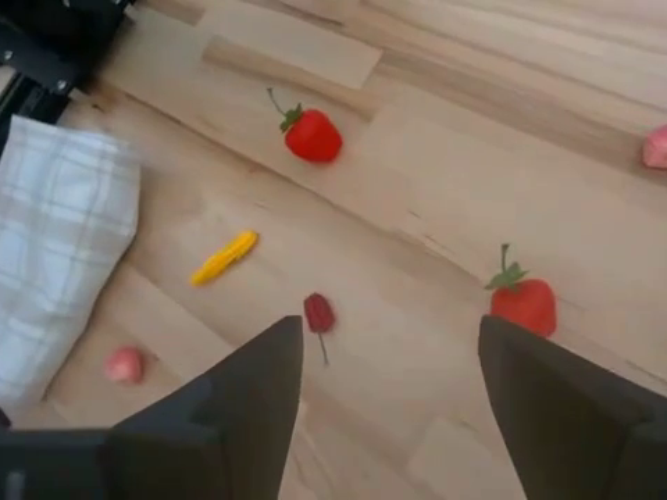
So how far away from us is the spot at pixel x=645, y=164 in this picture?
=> around 0.288 m
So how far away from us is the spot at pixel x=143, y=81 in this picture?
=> around 0.475 m
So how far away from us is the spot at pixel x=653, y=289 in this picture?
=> around 0.273 m
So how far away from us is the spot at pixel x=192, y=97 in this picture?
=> around 0.446 m
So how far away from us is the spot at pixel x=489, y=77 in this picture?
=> around 0.345 m
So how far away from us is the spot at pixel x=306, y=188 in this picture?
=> around 0.375 m
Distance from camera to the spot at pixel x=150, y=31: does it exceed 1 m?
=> no
